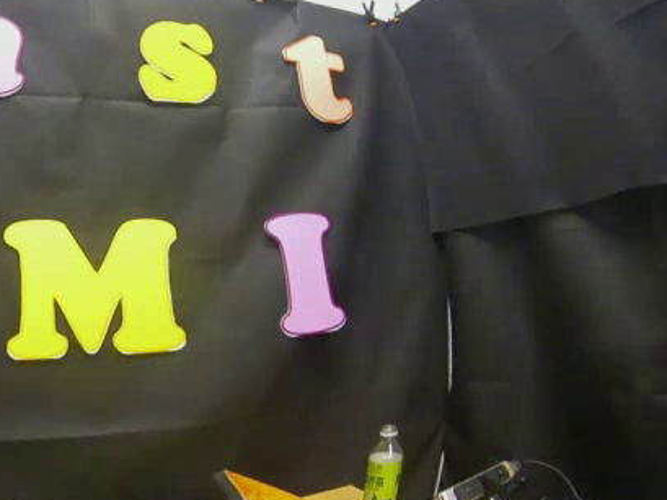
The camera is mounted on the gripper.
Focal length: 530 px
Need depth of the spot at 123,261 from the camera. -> 91.3cm
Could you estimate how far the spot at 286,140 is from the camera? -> 117.0cm
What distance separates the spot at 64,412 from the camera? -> 78.6cm
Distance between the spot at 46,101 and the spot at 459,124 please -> 99.6cm
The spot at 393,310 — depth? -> 122.7cm
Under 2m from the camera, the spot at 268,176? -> yes
